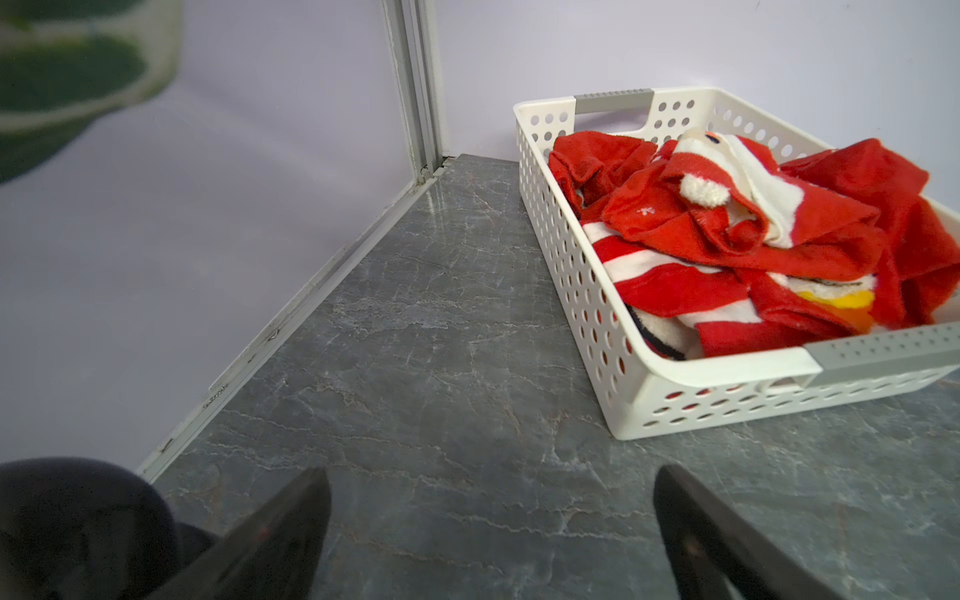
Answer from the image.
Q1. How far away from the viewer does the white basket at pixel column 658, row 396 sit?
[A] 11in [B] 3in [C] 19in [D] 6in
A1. D

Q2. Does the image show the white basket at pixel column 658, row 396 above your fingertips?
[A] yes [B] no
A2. A

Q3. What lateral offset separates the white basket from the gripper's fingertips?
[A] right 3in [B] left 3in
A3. A

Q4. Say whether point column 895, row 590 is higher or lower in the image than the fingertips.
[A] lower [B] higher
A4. A

